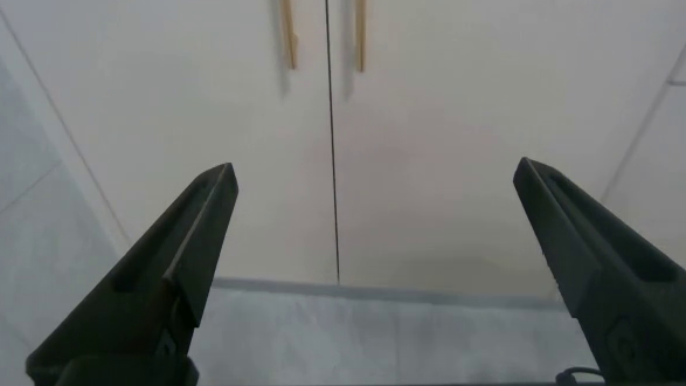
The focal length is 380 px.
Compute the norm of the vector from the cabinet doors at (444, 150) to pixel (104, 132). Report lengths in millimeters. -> 504
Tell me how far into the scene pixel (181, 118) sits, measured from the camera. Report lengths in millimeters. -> 539
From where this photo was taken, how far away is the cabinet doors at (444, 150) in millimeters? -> 541
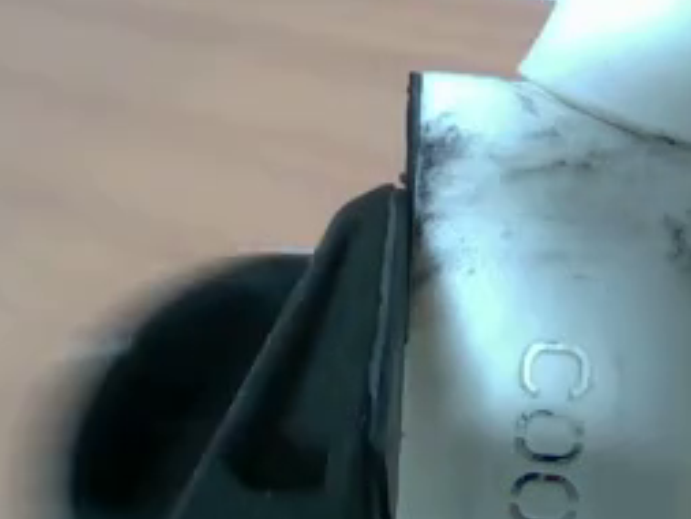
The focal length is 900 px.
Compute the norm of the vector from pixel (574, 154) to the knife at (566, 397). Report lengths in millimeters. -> 34
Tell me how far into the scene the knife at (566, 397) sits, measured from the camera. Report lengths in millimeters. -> 120
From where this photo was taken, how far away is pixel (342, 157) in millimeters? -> 686
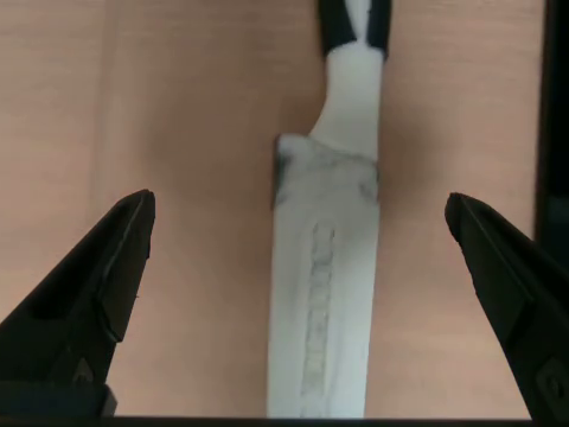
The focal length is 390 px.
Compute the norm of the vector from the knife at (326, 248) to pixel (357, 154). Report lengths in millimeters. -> 42
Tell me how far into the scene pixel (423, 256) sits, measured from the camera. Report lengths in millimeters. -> 177
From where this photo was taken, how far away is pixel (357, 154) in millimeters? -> 166
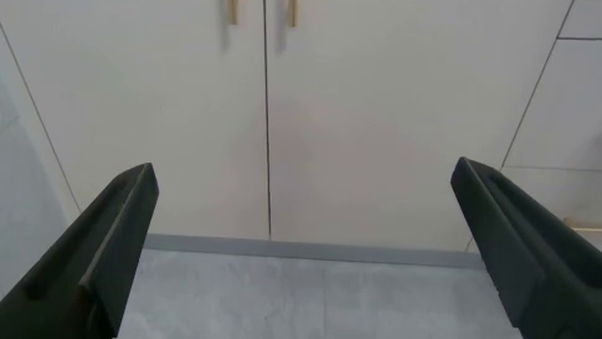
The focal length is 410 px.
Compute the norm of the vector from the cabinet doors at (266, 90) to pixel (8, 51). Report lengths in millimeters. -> 413
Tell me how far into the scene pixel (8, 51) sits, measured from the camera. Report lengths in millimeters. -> 609
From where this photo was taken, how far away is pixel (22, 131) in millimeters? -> 686
